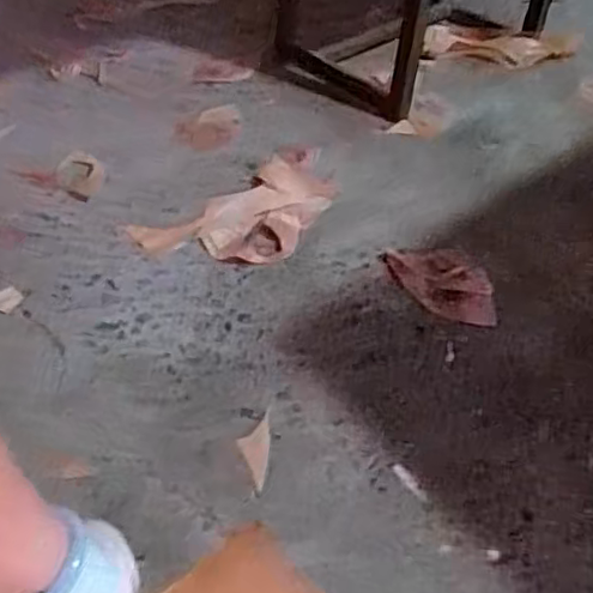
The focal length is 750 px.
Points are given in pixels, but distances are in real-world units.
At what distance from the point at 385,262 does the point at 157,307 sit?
416mm

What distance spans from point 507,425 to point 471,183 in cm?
61.3

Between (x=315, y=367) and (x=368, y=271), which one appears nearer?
(x=315, y=367)

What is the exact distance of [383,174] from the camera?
1592 mm

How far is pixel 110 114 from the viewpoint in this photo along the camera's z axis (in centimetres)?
172.1

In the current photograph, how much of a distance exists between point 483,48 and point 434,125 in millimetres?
358

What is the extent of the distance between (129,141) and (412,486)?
1.019 meters

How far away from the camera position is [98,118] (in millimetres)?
1709

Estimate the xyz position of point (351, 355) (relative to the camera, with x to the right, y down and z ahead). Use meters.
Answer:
(0.085, 0.090, 1.211)

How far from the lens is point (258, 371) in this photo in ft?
3.840

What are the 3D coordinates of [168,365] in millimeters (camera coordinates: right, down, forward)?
(-199, 106, 1165)

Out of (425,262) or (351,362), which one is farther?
(425,262)

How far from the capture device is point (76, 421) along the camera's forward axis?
1.053 m

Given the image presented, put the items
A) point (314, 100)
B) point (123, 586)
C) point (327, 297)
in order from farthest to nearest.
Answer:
1. point (314, 100)
2. point (327, 297)
3. point (123, 586)

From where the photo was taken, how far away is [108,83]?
1.777 metres

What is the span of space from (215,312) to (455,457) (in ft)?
1.410

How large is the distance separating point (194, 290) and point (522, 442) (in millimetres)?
560

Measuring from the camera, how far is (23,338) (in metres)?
1.142

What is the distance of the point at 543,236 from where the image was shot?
58.29 inches

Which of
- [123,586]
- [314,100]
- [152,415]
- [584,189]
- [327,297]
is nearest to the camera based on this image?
[123,586]

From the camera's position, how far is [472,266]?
134.1cm

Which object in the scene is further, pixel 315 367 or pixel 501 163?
pixel 501 163

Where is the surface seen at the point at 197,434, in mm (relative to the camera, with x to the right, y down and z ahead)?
(-142, 192, 1075)
